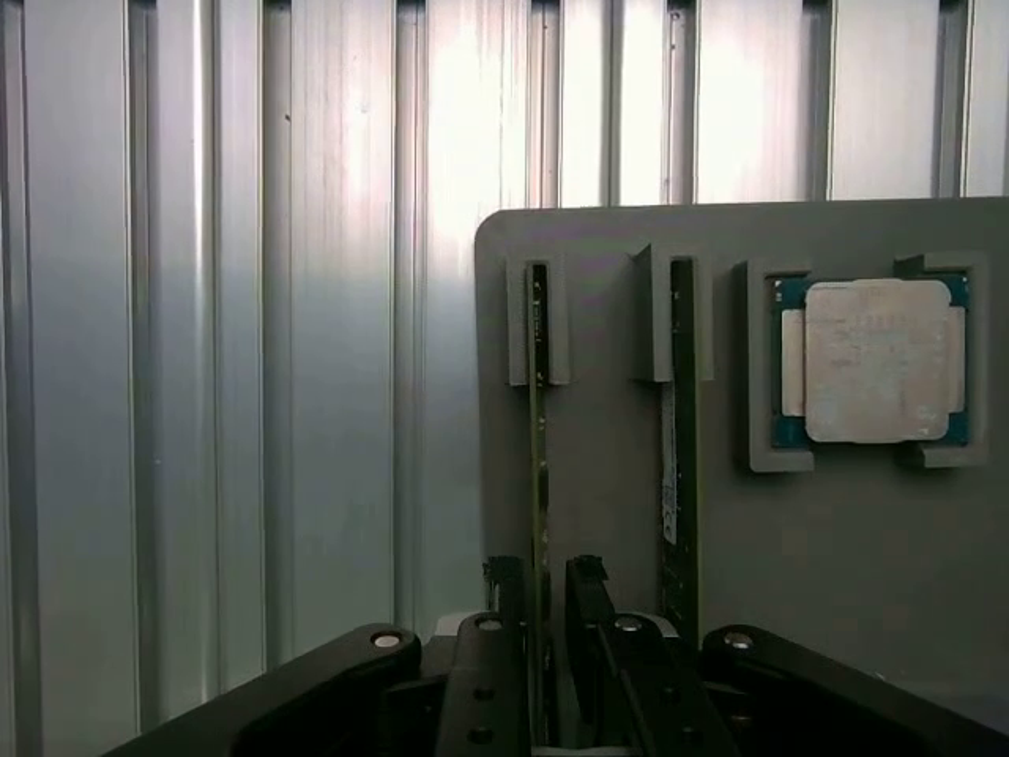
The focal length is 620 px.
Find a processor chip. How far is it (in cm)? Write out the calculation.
Pixel: (875, 360)
Edge pixels: (881, 279), (885, 442)
Span in pixels = √((885 - 881)² + (442 - 279)²) = 163 px
Actual span ≈ 4.3 cm
Distance = focal length × actual span / span in pixels = 620 × 4.3 / 163 = 16.4 cm
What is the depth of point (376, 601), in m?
0.187
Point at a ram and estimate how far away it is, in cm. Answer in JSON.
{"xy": [539, 409], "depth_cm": 16.3}
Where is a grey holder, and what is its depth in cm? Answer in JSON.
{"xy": [599, 472], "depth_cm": 17.7}
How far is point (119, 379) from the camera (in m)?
0.186
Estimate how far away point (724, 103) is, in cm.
18.1
